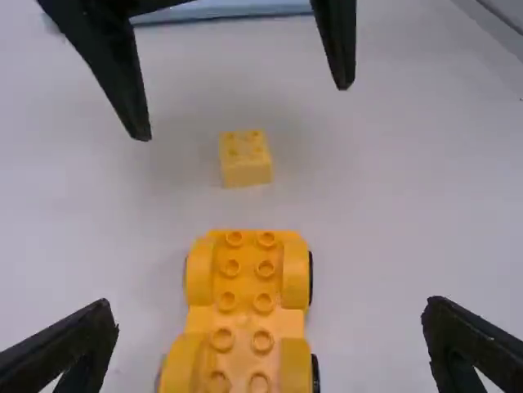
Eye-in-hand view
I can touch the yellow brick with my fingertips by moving 1.5 centimeters left, 0.6 centimeters up and 12.4 centimeters forward.
